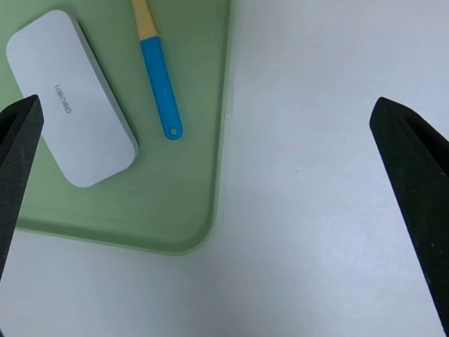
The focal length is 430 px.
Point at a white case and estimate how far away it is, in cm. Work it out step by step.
Position in the image: (88, 135)
Opposite edges: (32, 22), (108, 176)
Size in pixels = sqrt((108 - 32)^2 + (176 - 22)^2) = 172 px
Actual size: about 13.0 cm
Depth = focal length * actual size / size in pixels = 430 * 13.0 / 172 = 32.5 cm
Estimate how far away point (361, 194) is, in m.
0.312
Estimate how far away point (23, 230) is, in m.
0.371
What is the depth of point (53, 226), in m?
0.368
